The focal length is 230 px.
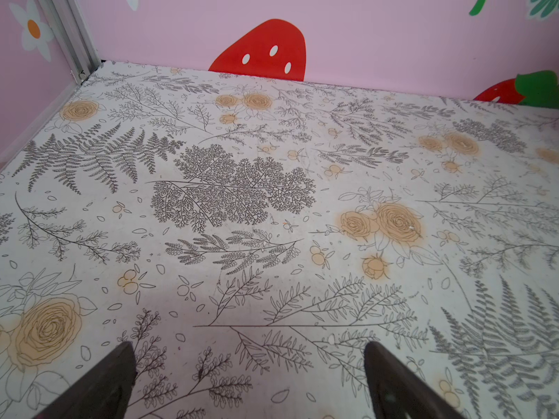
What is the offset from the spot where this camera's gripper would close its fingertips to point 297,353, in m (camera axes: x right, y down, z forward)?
(0.023, 0.032, 0.059)

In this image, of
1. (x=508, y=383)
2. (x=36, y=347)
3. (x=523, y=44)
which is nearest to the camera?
(x=36, y=347)

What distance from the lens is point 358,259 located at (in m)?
0.200

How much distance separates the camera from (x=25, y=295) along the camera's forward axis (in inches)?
5.45

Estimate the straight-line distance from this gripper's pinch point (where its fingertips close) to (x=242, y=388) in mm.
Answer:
62

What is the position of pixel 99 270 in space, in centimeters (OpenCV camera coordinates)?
(-13.3, 4.2, 15.7)

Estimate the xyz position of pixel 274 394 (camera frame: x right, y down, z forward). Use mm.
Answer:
(-3, 102, 134)

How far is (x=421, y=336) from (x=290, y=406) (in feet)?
0.331

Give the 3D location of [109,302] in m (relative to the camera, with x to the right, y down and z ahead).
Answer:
(-0.117, 0.060, 0.146)

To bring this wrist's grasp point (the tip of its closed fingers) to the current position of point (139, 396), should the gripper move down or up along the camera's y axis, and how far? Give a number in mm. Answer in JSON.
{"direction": "down", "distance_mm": 45}

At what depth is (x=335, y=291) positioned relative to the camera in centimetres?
18.0

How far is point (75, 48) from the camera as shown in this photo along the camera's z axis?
32.3cm

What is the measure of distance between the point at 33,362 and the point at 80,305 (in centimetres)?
3.5

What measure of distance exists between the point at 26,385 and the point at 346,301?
204mm

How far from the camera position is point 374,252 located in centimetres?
20.6

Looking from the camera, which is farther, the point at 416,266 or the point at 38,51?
the point at 38,51

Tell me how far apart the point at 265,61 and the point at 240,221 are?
29.5 centimetres

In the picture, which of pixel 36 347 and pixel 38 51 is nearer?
pixel 36 347

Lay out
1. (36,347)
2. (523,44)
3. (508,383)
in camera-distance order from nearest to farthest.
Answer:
(36,347) → (508,383) → (523,44)

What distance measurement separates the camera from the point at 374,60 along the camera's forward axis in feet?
1.289

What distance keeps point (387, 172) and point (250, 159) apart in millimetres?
149

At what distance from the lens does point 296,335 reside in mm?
156

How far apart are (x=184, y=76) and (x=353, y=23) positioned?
250mm

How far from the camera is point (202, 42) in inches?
14.19

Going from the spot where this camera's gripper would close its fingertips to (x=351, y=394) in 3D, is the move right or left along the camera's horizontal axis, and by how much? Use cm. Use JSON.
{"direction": "right", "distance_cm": 5.5}

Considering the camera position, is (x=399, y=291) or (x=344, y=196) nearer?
(x=399, y=291)

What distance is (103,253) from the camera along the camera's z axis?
0.165m
